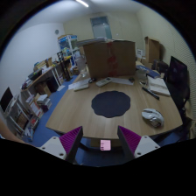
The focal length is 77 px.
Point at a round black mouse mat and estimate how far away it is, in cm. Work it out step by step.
Location: (110, 103)
Endpoints: (91, 104), (129, 104)
Size in the image = 129 - 91 = 38 px
Real size ~ 21.3 cm
Depth = focal length * real size / size in the image = 77 * 21.3 / 38 = 43.2 cm
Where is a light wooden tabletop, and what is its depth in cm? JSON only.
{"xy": [74, 109], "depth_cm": 42.1}
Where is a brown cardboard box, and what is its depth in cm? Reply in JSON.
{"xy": [108, 59], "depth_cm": 55.1}
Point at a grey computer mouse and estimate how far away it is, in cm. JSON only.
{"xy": [152, 115], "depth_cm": 25.6}
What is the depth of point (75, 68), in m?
2.91
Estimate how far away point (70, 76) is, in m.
2.79
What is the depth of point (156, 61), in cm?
125.6
